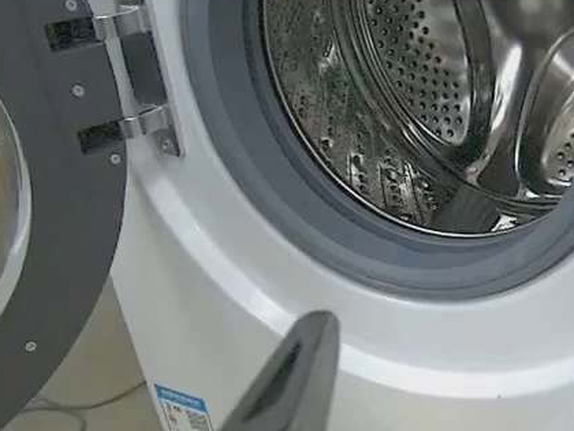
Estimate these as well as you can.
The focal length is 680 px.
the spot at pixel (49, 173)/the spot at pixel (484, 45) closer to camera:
The spot at pixel (49, 173).
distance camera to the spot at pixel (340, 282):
57.5 cm.
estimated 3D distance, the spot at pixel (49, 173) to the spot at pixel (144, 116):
8.7 cm.
